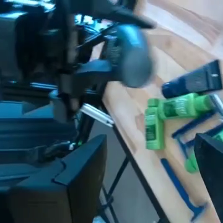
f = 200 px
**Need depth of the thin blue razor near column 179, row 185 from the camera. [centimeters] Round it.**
Its depth is about 32 centimeters.

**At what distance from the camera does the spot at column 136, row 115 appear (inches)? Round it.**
18 inches or so.

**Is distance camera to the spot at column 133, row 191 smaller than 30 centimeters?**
nope

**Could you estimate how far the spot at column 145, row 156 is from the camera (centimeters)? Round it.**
It's roughly 42 centimeters from the lens.

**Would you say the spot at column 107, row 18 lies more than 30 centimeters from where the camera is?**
nope

